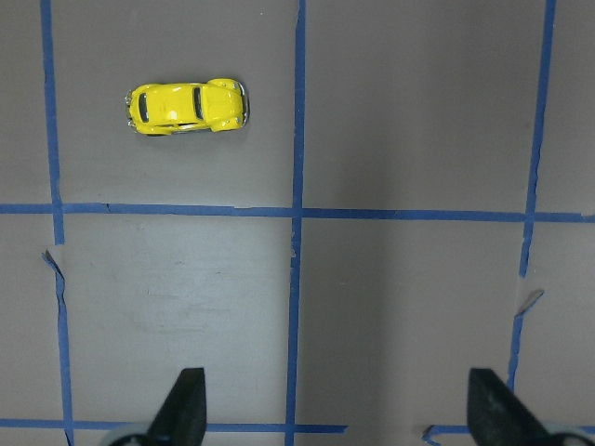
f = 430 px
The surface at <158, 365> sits 46cm from the camera.
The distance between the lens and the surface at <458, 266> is 45cm.
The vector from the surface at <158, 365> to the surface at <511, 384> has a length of 39cm.
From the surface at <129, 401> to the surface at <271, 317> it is 18cm.
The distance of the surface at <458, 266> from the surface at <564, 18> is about 27cm.
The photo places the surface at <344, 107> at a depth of 43cm.
